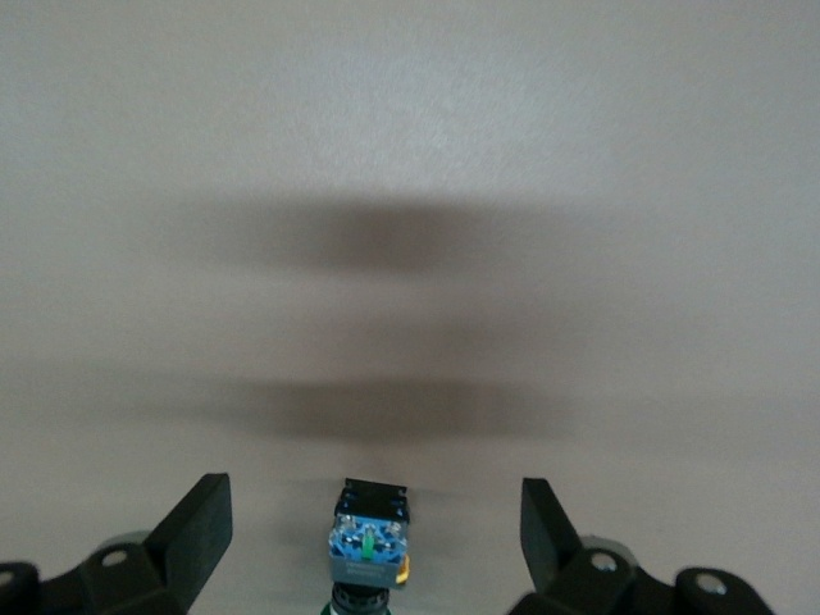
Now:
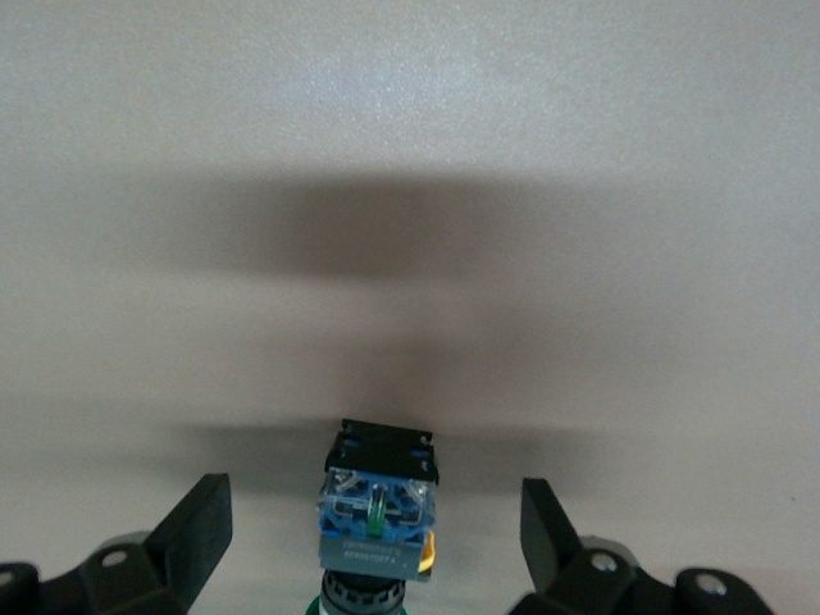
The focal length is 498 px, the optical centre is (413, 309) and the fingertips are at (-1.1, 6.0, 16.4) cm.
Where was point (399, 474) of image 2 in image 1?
[382, 517]
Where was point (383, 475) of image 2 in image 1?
[372, 518]
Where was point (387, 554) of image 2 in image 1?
[375, 571]
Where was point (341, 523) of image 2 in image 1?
[345, 550]
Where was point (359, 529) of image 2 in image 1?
[357, 554]
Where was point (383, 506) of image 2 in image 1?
[372, 538]
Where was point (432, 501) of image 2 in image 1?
[405, 535]
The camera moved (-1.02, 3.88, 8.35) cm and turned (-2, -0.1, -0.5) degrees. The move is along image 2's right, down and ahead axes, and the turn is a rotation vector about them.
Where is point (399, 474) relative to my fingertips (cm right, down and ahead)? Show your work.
In image 1: (382, 517)
Lens distortion: small
Corrected for the turn = (382, 517) rotated by (2, 0.1, 0.5) degrees = (382, 497)
Disparity in y = 497 - 474 = 23 px
Pixels from centre = 497 - 309 = 188 px
Depth = (focal length * move down - pixels from centre * move ahead) / disparity = (498 * 3.88 - 188 * 8.35) / 23 = (1932.24 - 1569.8) / 23 = 362.44 / 23 = 15.8 cm
Right of the camera = (x - centre x) * depth / focal length = (399 - 413) * 15.8 / 498 = -0.4 cm
Down from the camera = (y - centre y) * depth / focal length = (474 - 309) * 15.8 / 498 = 5.2 cm
Offset = (right, down, depth) - fingertips = (-0.4, 5.2, 15.8) - (-1.1, 6.0, 16.4) = (0.7, -0.8, -0.6) cm
Is that point where the fingertips would close? yes
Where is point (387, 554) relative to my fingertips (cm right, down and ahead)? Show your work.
In image 1: (375, 571)
Lens distortion: small, but the point shifts too little to triangulate reliably
Estimated depth ~ 15.3 cm
Right of the camera = (x - centre x) * depth / focal length = (387 - 413) * 15.3 / 498 = -0.8 cm
Down from the camera = (y - centre y) * depth / focal length = (554 - 309) * 15.3 / 498 = 7.5 cm
Offset = (right, down, depth) - fingertips = (-0.8, 7.5, 15.3) - (-1.1, 6.0, 16.4) = (0.3, 1.5, -1.1) cm
Is that point where the fingertips would close? maybe
